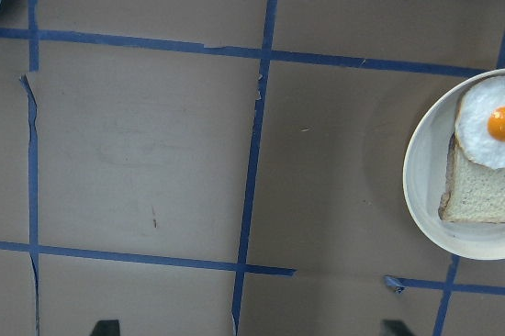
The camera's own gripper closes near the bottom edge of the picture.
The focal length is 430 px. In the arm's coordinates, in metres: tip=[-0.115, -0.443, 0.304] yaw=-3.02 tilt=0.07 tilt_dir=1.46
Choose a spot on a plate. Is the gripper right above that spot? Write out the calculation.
Plate: at (473, 240)
Going straight down, the gripper lands at: (231, 178)
Offset right in the image ≈ 0.262 m
Offset up in the image ≈ -0.073 m
Image right, in the arm's axes = (cos(yaw), sin(yaw)) = (cos(-3.02), sin(-3.02)) = (-0.993, -0.121)
Image up, in the arm's axes = (-sin(yaw), cos(yaw)) = (0.121, -0.993)
Move = offset right · image right + offset up · image up = 0.262 · (-0.993, -0.121) + (-0.073) · (0.121, -0.993) = (-0.269, 0.041) m
Goal = tip + move = (-0.115, -0.443) + (-0.269, 0.041) = (-0.384, -0.402) m
Length of the move = √((-0.269)² + 0.041²) = 0.272 m
Lined up (within 0.02 m)? 0.272 ≥ 0.02, so no
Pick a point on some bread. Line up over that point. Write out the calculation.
Bread: at (473, 198)
Going straight down, the gripper lands at: (231, 178)
Offset right in the image ≈ 0.253 m
Offset up in the image ≈ -0.024 m
Image right, in the arm's axes = (cos(yaw), sin(yaw)) = (cos(-3.02), sin(-3.02)) = (-0.993, -0.121)
Image up, in the arm's axes = (-sin(yaw), cos(yaw)) = (0.121, -0.993)
Move = offset right · image right + offset up · image up = 0.253 · (-0.993, -0.121) + (-0.024) · (0.121, -0.993) = (-0.254, -0.007) m
Goal = tip + move = (-0.115, -0.443) + (-0.254, -0.007) = (-0.369, -0.450) m
Length of the move = √((-0.254)² + (-0.007)²) = 0.254 m
Lined up before the move (within 0.02 m)? 0.254 ≥ 0.02, so no
